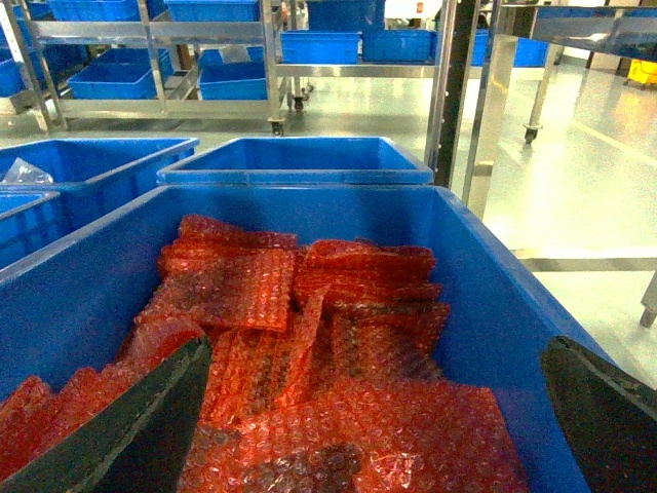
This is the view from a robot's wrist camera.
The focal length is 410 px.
- the red bubble wrap at pixel (22, 411) alignment move from the tool axis: left: 190 mm / down: 125 mm
- remaining stroke from fingertips to the red bubble wrap at pixel (22, 411): 80 mm
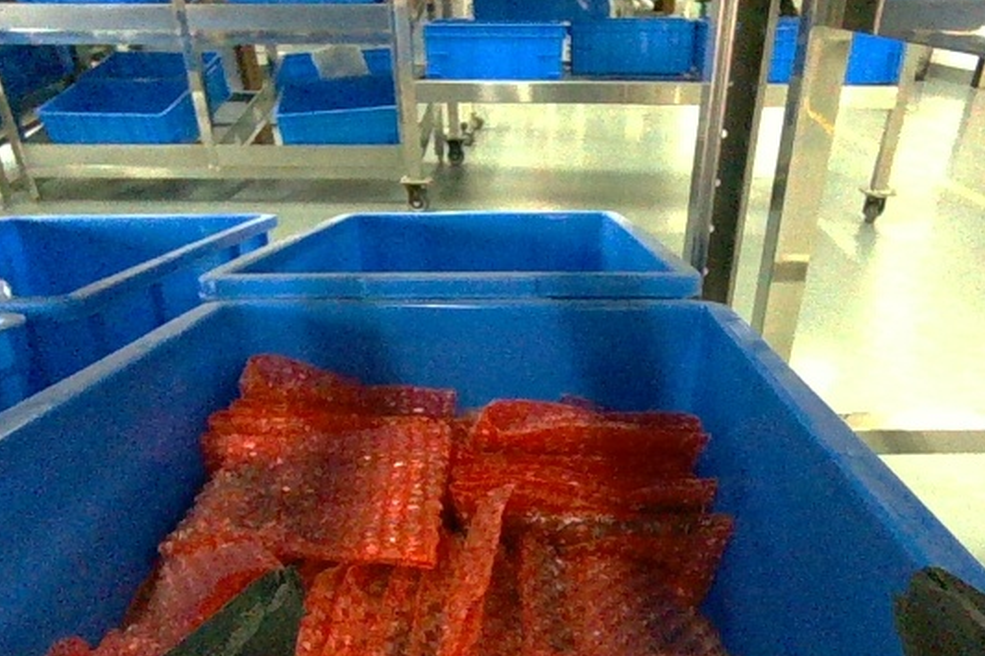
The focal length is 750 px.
- remaining stroke from fingertips to the red bubble wrap at pixel (355, 498): 236 mm
